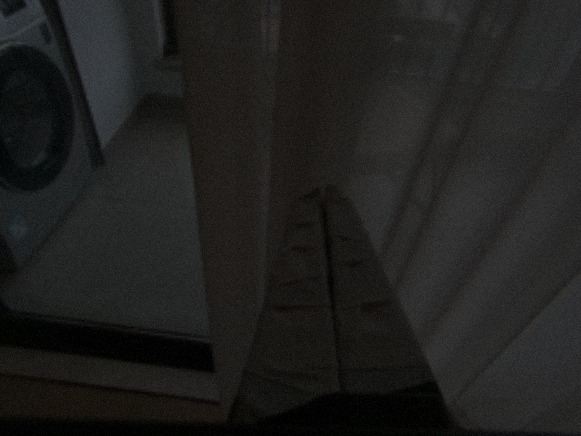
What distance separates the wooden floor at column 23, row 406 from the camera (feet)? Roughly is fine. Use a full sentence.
The wooden floor at column 23, row 406 is at a depth of 3 ft.
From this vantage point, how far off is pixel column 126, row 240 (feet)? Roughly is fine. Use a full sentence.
Relative to the camera, pixel column 126, row 240 sits at a depth of 5 ft.
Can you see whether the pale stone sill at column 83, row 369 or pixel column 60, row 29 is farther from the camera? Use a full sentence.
Between the pale stone sill at column 83, row 369 and pixel column 60, row 29, the more distant from the lens is pixel column 60, row 29.
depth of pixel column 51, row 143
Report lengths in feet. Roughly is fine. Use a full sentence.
The distance from the camera to pixel column 51, row 143 comes out to 5 ft.
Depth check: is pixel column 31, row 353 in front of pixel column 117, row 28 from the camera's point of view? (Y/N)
Y.
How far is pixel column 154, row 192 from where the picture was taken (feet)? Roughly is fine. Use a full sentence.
The z-distance from the camera to pixel column 154, row 192 is 6 ft.
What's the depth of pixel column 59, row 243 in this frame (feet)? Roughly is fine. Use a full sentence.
The distance between the lens and pixel column 59, row 243 is 5 ft.
